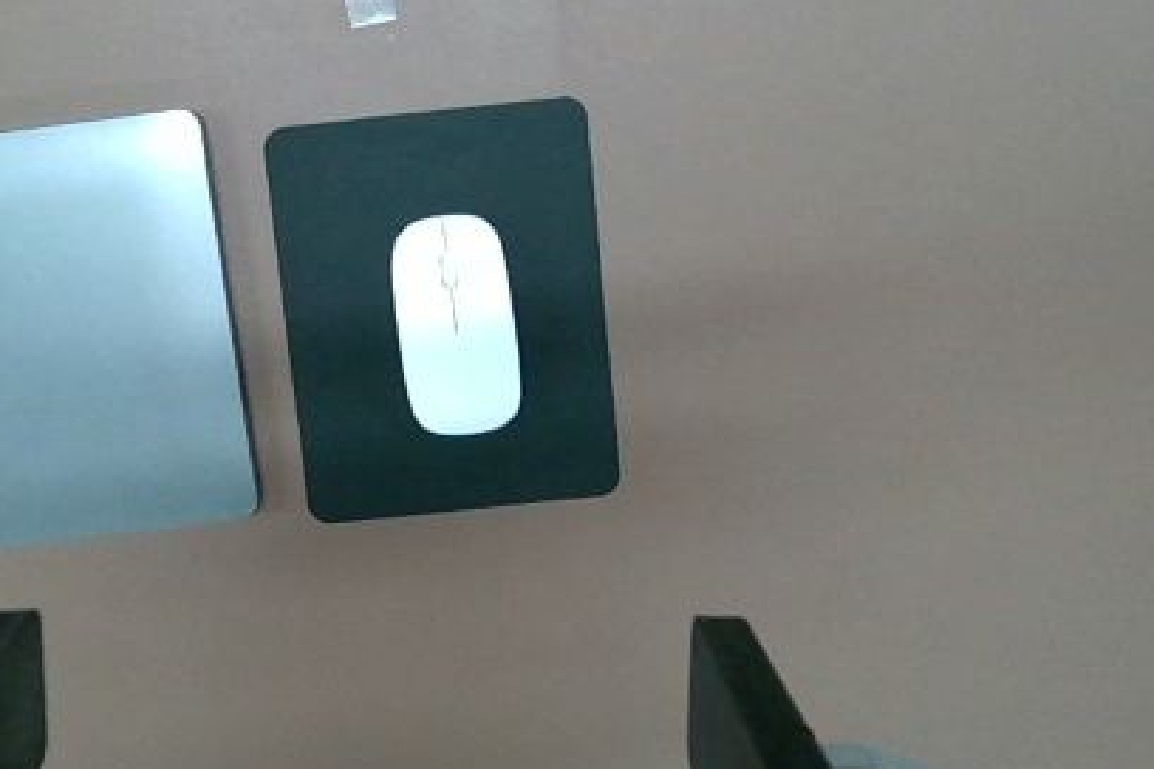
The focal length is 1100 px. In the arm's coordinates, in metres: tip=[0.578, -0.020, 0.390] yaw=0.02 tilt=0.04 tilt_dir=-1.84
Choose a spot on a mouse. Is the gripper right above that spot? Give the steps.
Mouse: pixel (451, 284)
Where the gripper would land: (429, 248)
Offset right in the image ≈ 0.011 m
Offset up in the image ≈ -0.018 m
Image right, in the arm's axes = (cos(yaw), sin(yaw)) = (cos(0.02), sin(0.02)) = (1.000, 0.020)
Image up, in the arm's axes = (-sin(yaw), cos(yaw)) = (-0.020, 1.000)
Move = offset right × image right + offset up × image up = 0.011 × (1.000, 0.020) + (-0.018) × (-0.020, 1.000) = (0.011, -0.018) m
New position = tip + move = (0.578, -0.020) + (0.011, -0.018) = (0.589, -0.038) m
Length of the move = √(0.011² + (-0.018)²) = 0.021 m
Lined up (within 0.02 m)? 0.021 ≥ 0.02, so no
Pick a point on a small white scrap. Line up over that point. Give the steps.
Small white scrap: pixel (369, 4)
Where the gripper would land: (429, 248)
Offset right in the image ≈ -0.028 m
Offset up in the image ≈ 0.123 m
Image right, in the arm's axes = (cos(yaw), sin(yaw)) = (cos(0.02), sin(0.02)) = (1.000, 0.020)
Image up, in the arm's axes = (-sin(yaw), cos(yaw)) = (-0.020, 1.000)
Move = offset right × image right + offset up × image up = -0.028 × (1.000, 0.020) + 0.123 × (-0.020, 1.000) = (-0.030, 0.122) m
New position = tip + move = (0.578, -0.020) + (-0.030, 0.122) = (0.548, 0.102) m
Length of the move = √((-0.030)² + 0.122²) = 0.126 m
Lined up to begin with (within 0.02 m)? 0.126 ≥ 0.02, so no
